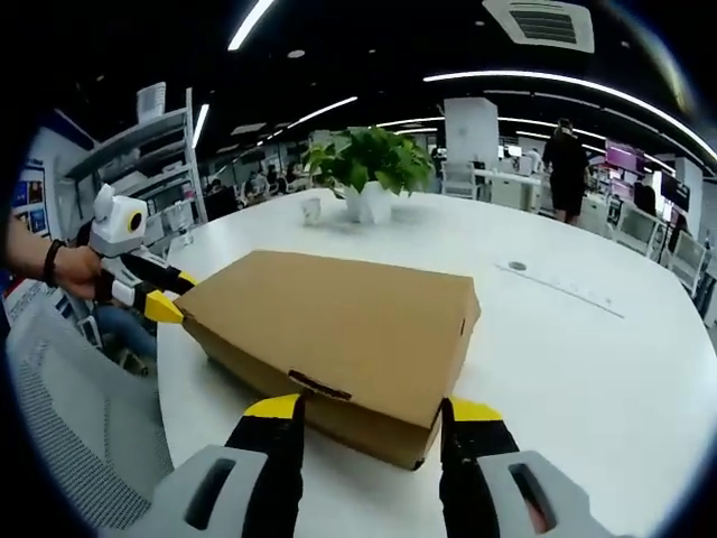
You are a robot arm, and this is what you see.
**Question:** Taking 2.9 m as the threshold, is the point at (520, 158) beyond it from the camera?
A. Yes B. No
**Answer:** A. Yes

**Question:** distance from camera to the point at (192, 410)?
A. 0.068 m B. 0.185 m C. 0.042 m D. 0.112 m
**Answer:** B. 0.185 m

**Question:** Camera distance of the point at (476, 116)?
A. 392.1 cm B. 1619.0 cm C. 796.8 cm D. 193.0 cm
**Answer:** A. 392.1 cm

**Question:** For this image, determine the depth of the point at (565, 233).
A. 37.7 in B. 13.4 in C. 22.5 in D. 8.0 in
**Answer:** C. 22.5 in

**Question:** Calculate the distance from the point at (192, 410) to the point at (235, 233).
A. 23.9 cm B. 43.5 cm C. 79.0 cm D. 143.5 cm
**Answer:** C. 79.0 cm

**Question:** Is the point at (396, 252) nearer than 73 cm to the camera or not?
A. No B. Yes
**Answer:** B. Yes

